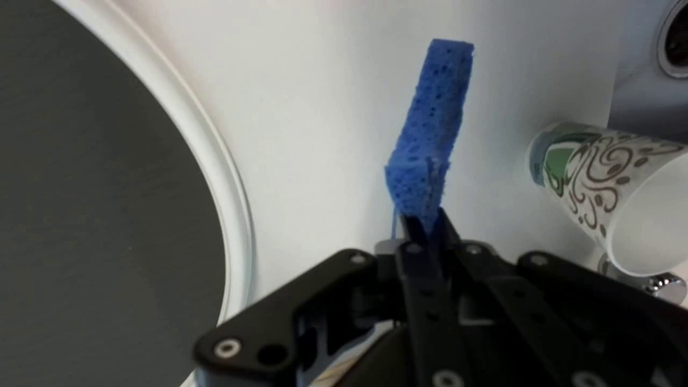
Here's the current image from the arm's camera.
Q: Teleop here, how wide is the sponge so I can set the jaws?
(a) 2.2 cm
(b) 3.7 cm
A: (a)
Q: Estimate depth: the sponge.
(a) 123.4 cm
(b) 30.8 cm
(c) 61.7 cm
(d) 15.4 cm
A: (d)
